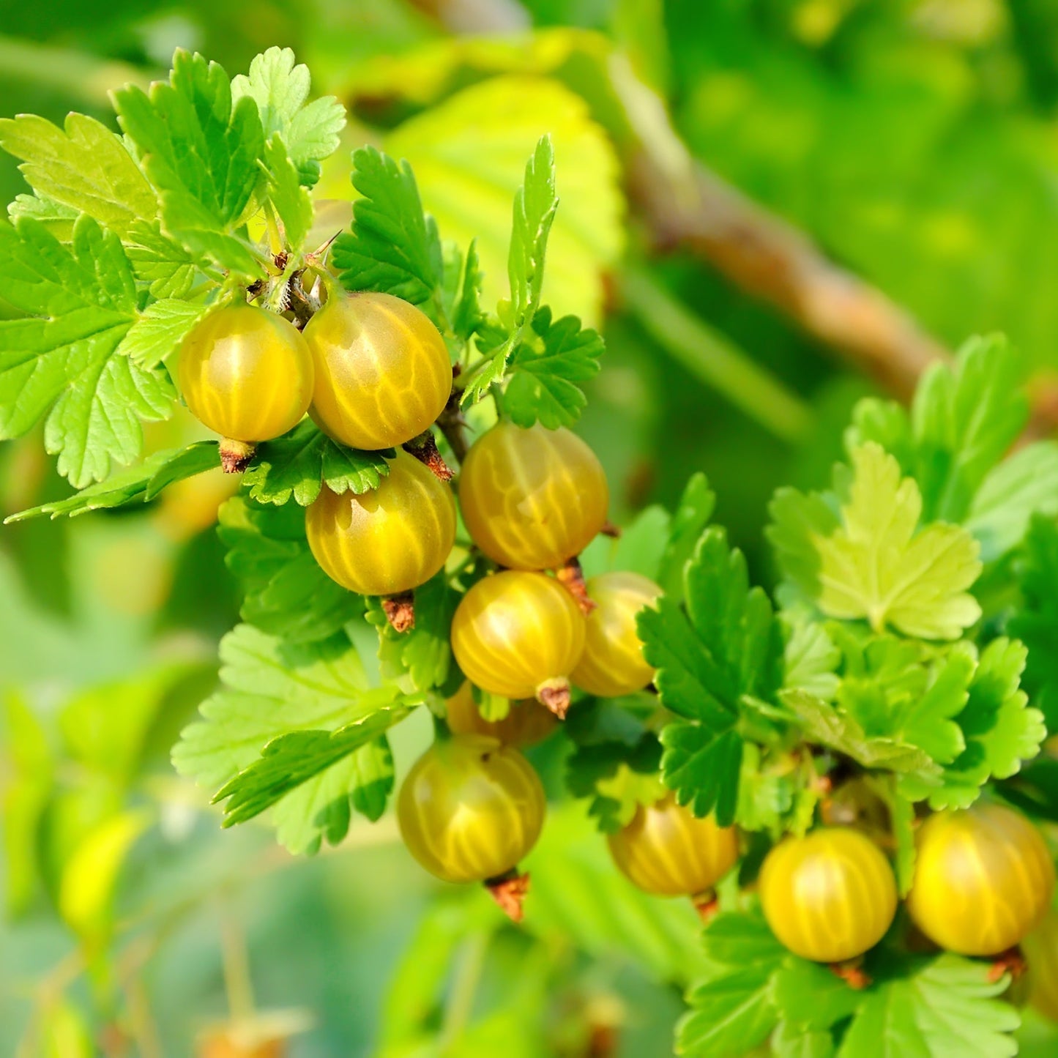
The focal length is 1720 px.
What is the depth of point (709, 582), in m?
0.23
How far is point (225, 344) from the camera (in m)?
0.20
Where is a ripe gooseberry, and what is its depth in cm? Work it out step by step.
Position in the image: (245, 373)
Edge pixels: (209, 314), (283, 433)
Size in pixels = sqrt((283 - 209)^2 + (433 - 314)^2) = 140 px
Actual size: about 1.6 cm
Depth = focal length * actual size / size in pixels = 1720 * 1.6 / 140 = 19.7 cm
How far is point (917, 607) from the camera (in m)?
0.25
